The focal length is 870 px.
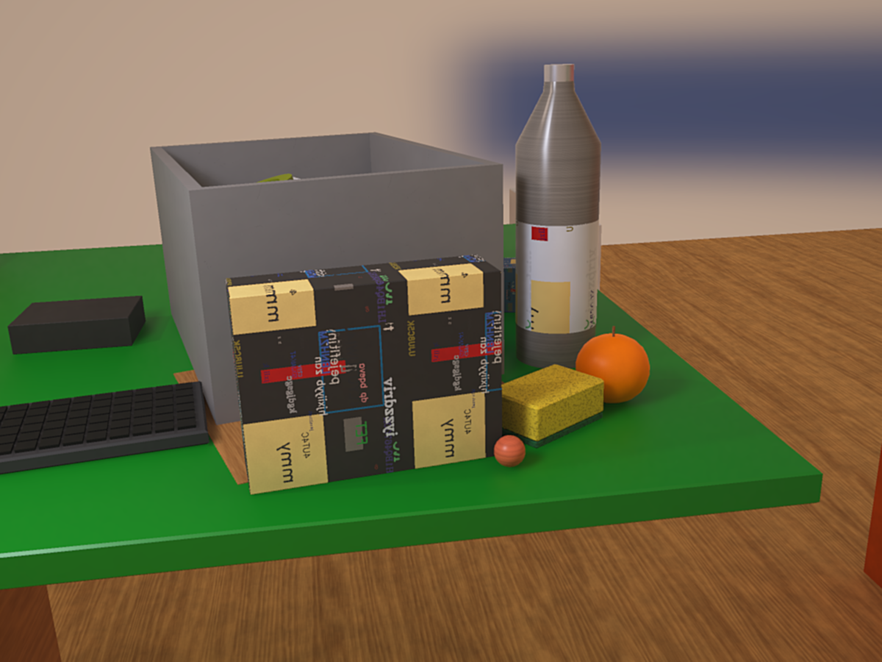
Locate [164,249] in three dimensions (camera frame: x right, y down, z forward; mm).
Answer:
(-356, -105, 1123)

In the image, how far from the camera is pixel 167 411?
0.809 metres

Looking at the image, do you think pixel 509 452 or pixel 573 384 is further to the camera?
pixel 573 384

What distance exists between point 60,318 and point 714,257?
187.77 inches

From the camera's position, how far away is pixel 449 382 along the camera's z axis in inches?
27.85

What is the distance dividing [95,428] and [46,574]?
176 mm

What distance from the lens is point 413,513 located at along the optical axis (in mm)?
658

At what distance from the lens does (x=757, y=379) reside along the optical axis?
3.411 meters

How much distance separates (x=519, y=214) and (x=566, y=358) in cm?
16.1

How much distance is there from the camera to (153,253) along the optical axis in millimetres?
1527

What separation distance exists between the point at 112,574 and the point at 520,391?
36.1cm

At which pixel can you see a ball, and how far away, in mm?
(509,451), 709 mm

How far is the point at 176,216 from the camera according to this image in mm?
891

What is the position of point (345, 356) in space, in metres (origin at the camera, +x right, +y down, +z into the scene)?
(-0.074, 0.020, 0.676)

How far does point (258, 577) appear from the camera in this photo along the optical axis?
2.227m

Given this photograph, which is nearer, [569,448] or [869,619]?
[569,448]

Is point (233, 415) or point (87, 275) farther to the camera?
point (87, 275)

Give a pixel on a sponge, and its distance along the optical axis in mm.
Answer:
(550,404), 753 mm

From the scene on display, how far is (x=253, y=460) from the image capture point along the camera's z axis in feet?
2.232
